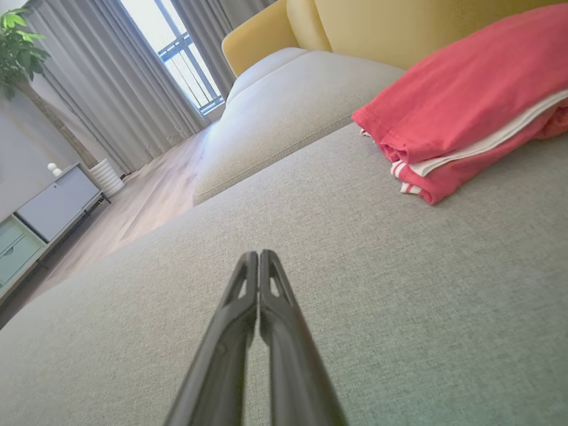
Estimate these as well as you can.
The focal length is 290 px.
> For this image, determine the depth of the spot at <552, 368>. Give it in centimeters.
12.3 cm.
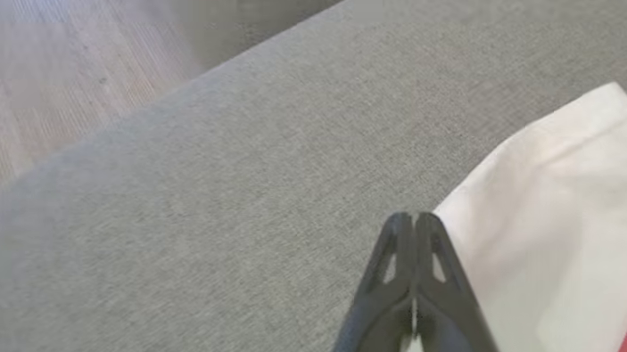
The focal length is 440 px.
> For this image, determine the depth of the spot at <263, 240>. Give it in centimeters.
18.5 cm.
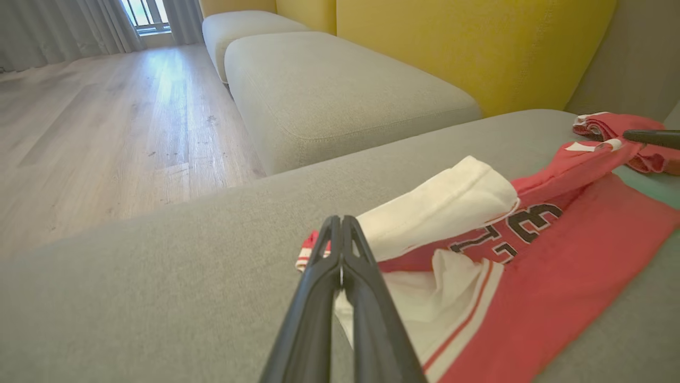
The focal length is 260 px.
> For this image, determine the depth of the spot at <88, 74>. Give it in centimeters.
203.3 cm.
